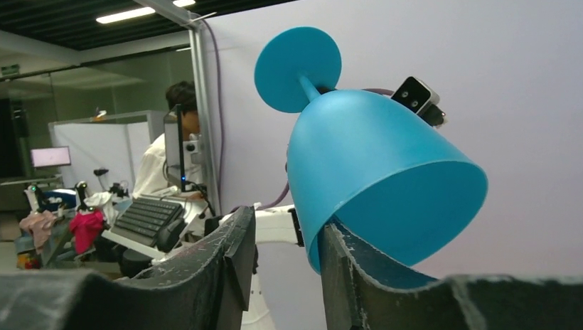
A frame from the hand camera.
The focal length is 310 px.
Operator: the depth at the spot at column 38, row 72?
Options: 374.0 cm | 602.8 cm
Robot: 374.0 cm
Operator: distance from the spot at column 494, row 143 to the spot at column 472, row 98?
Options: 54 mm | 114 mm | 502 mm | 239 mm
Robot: 114 mm
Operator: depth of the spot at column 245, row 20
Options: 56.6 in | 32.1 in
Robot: 32.1 in
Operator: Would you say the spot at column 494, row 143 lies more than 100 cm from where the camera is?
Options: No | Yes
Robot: No
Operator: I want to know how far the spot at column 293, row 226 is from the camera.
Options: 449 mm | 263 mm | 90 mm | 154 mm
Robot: 449 mm
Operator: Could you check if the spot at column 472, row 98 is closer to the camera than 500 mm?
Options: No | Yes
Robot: No
